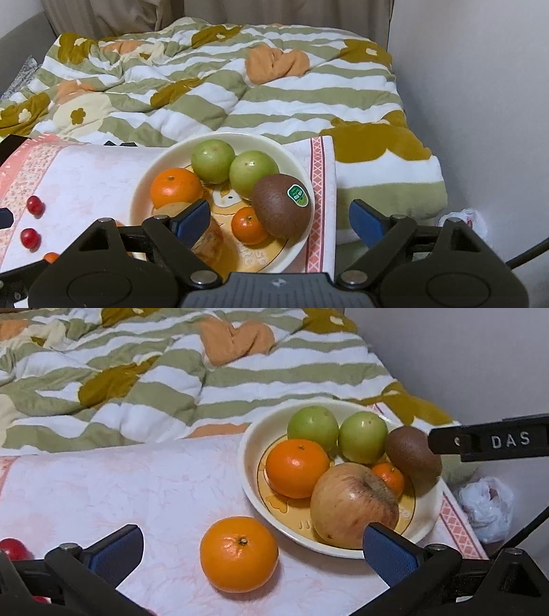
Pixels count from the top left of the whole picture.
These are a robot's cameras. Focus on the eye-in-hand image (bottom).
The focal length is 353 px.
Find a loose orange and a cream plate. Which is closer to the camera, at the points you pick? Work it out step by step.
Loose orange: at (239, 553), depth ≈ 23.8 cm
Cream plate: at (253, 450), depth ≈ 34.4 cm
Comparison: 23.8 < 34.4
Closer to the camera: loose orange
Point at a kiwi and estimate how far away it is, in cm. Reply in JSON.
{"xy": [413, 452], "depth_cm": 30.6}
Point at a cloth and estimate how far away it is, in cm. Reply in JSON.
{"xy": [112, 487], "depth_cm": 32.3}
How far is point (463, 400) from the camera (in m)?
0.80
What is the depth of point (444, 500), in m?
0.33
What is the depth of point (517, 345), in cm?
59.5
